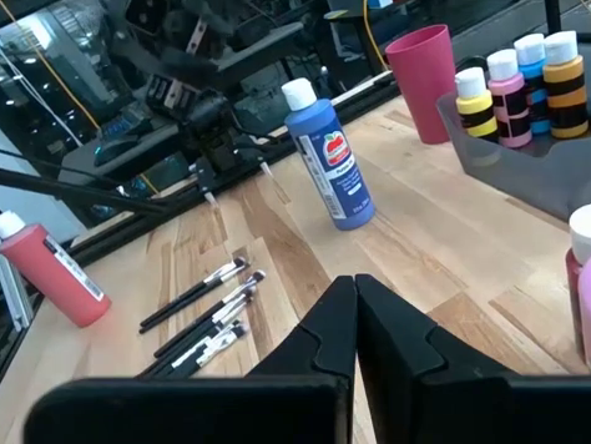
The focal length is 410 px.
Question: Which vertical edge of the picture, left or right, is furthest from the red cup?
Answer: left

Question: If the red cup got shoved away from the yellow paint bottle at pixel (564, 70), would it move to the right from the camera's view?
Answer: no

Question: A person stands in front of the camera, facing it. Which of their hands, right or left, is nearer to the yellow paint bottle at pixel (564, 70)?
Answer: left

